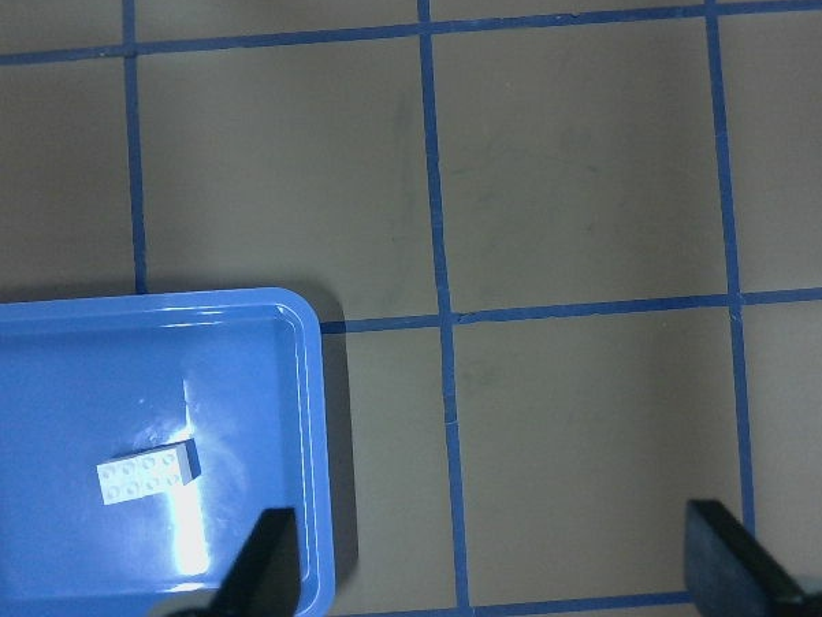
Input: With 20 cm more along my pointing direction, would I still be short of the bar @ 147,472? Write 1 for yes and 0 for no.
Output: 1
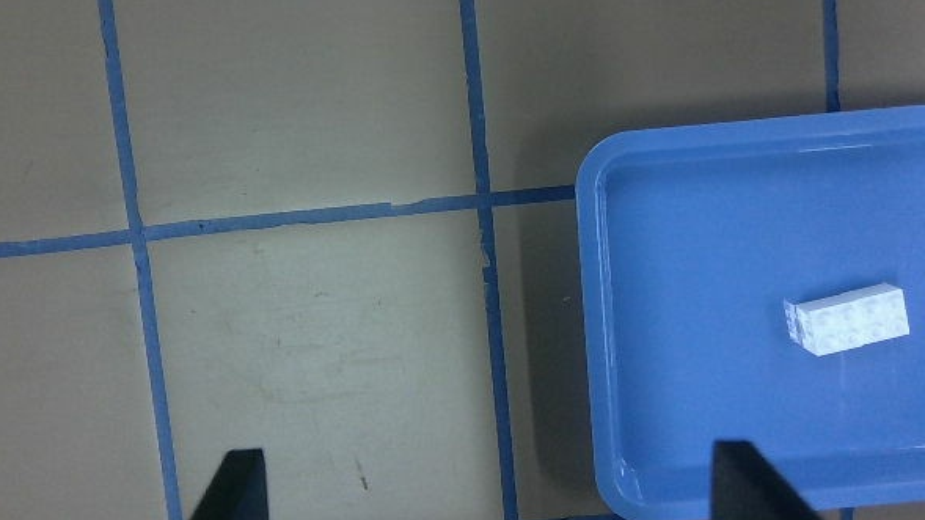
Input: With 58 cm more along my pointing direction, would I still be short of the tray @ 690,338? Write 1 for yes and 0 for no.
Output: 0
